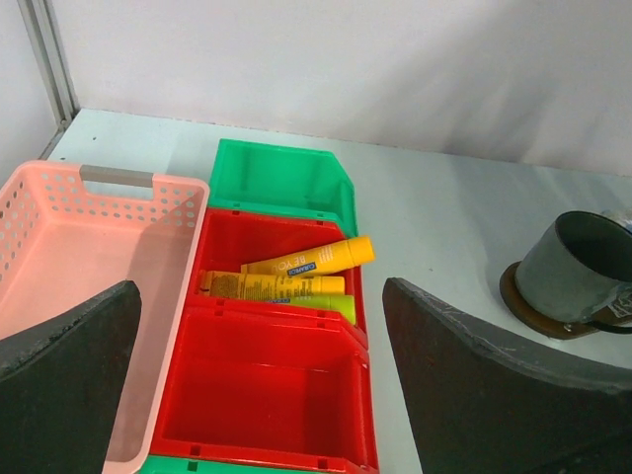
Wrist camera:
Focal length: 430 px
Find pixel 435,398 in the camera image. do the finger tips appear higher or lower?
higher
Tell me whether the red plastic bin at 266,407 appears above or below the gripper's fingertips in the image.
below
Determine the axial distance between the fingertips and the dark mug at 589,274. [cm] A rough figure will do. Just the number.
15
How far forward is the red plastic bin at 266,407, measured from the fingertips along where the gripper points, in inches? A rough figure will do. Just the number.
2
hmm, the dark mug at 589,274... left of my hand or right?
right
